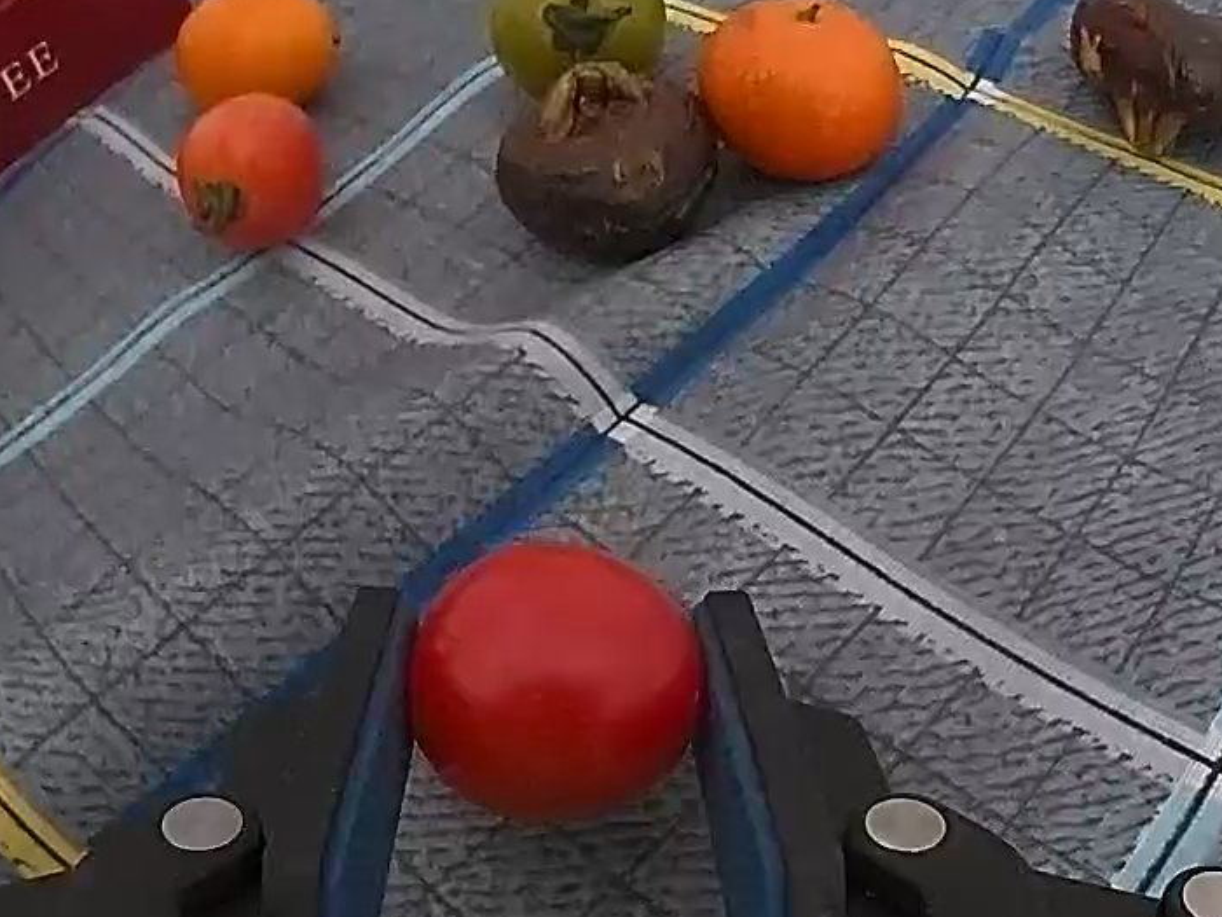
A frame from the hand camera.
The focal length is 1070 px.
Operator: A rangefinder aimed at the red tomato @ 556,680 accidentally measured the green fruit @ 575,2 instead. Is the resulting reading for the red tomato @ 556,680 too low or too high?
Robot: Too high
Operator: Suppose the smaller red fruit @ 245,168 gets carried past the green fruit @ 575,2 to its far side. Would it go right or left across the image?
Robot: Right
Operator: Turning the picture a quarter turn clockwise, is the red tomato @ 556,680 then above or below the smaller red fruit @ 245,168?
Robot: Below
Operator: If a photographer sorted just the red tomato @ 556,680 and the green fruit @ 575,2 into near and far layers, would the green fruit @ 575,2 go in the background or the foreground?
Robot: The background
